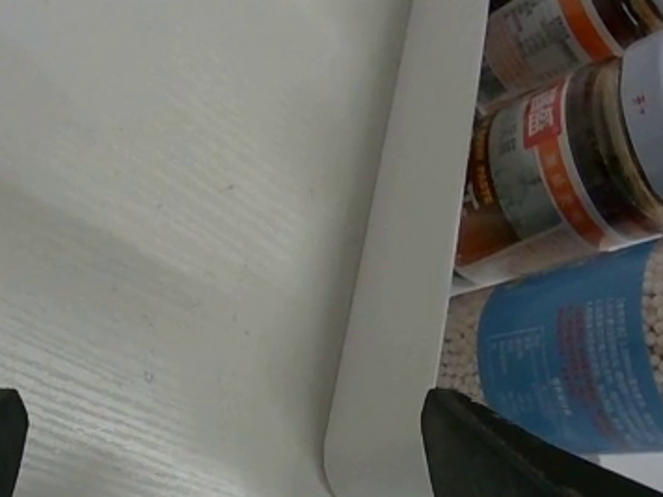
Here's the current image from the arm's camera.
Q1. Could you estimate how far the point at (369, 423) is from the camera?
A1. 21.3cm

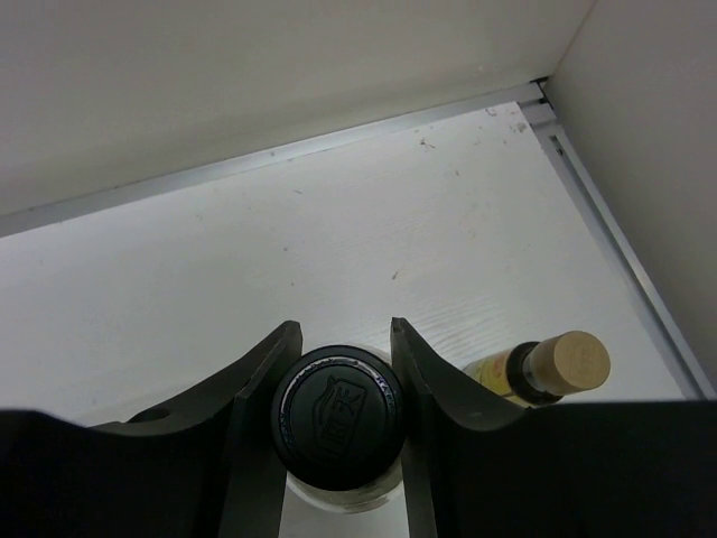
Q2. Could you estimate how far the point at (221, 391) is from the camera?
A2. 8.6cm

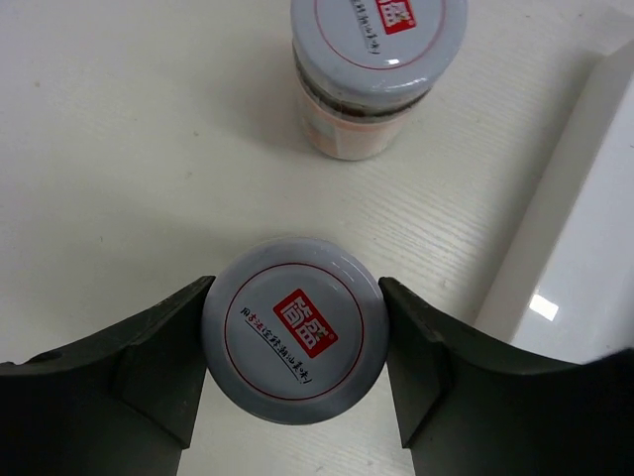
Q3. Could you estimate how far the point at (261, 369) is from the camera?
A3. 11.7cm

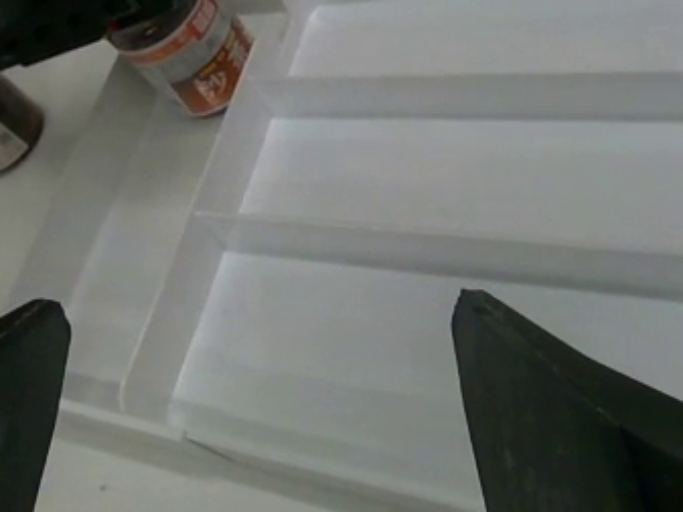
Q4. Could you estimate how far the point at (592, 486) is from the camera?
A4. 8.6cm

